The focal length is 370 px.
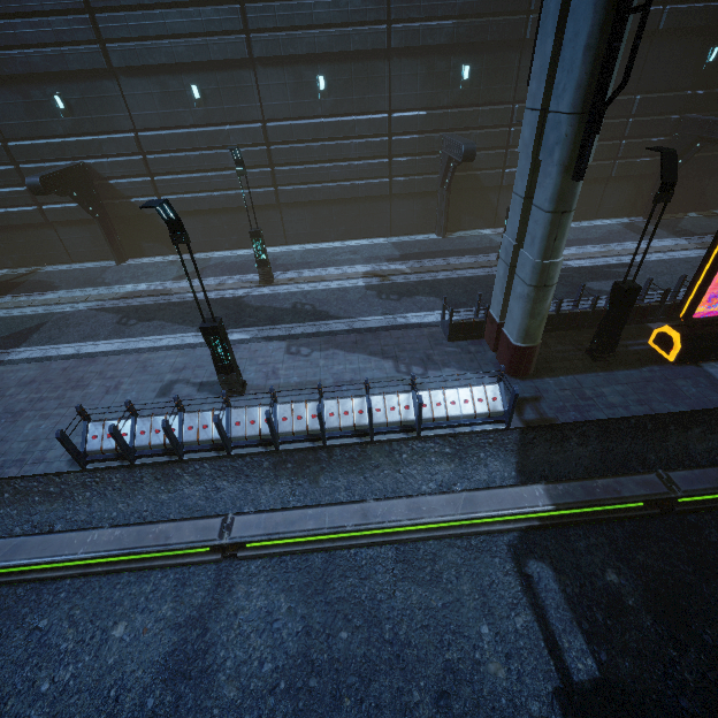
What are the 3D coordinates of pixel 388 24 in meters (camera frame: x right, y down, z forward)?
(1.27, -14.43, 15.82)

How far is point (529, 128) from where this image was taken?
330 inches

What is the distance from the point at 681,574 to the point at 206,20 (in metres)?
23.6

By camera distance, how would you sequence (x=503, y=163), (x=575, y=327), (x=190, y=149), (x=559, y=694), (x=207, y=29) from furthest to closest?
1. (x=503, y=163)
2. (x=190, y=149)
3. (x=207, y=29)
4. (x=575, y=327)
5. (x=559, y=694)

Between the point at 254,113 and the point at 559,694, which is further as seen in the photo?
the point at 254,113

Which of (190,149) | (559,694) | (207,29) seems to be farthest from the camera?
(190,149)

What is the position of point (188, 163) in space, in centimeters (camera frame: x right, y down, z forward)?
(-839, -958, 1809)

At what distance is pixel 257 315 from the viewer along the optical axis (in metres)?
14.8

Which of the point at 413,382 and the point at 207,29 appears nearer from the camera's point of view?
the point at 413,382

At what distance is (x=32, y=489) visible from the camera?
9282 millimetres

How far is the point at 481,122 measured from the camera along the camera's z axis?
17880 millimetres

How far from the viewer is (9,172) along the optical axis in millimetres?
17790

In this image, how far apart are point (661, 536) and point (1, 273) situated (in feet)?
98.9

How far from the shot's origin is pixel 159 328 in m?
14.5

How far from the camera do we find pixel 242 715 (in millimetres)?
6270

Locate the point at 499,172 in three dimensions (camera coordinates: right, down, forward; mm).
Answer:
(7425, -9837, 19287)

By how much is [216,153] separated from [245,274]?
19.7 ft

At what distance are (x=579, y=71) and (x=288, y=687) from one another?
12151mm

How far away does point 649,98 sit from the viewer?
1774cm

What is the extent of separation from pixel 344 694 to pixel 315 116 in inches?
819

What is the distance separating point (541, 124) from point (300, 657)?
39.1ft

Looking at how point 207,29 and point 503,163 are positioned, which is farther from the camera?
point 503,163

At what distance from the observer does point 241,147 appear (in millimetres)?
17978
